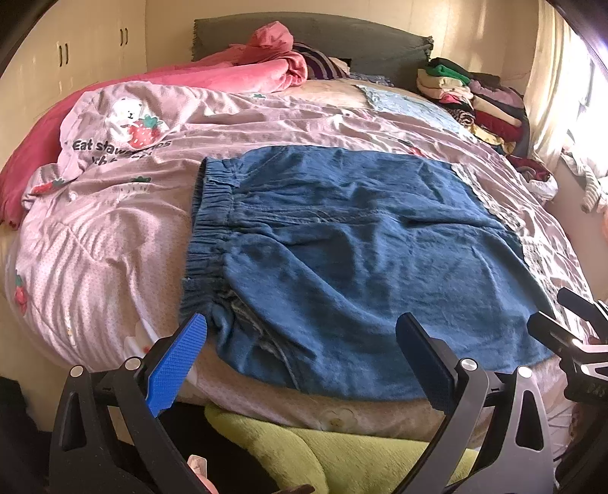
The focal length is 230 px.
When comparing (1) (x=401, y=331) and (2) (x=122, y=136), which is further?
(2) (x=122, y=136)

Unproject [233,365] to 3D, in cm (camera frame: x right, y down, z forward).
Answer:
(-4.7, 8.0, 14.4)

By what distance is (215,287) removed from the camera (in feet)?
0.543

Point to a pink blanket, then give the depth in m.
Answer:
(236, 72), 0.606 m

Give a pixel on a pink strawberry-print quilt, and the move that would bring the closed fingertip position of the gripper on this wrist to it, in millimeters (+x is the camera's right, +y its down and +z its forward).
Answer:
(113,227), offset (-224, -62, 82)

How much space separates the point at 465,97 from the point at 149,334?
2038 millimetres

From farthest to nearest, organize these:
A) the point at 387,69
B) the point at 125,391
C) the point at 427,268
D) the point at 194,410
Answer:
the point at 387,69 → the point at 427,268 → the point at 194,410 → the point at 125,391

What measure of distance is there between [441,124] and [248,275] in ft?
3.390

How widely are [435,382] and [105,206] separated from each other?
387 mm

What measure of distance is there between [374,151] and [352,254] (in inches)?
9.68

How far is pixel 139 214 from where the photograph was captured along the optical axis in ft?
0.733

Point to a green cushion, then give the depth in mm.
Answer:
(312, 448), 109 mm

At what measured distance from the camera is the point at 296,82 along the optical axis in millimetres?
863

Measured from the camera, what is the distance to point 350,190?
27.1 centimetres

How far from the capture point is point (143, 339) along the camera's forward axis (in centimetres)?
15.9

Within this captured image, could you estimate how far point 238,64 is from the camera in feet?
3.069

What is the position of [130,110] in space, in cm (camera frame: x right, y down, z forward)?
(-36.3, -29.8, 32.9)

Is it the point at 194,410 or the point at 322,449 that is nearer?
the point at 322,449

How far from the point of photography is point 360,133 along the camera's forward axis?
428mm

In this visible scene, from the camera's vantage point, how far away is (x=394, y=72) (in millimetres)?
1457
